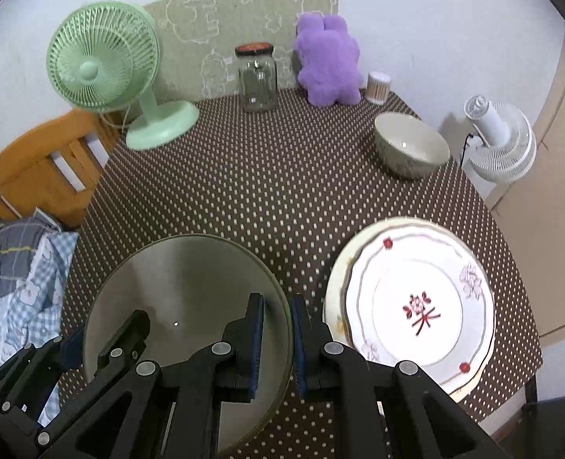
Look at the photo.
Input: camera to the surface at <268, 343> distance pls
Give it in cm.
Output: 10.4
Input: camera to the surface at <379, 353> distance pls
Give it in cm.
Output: 17.4
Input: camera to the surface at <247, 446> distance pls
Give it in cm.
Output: 16.0
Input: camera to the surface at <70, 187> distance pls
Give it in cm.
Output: 57.4
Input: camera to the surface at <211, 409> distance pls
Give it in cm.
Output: 4.9
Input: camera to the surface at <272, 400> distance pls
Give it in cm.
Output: 8.2
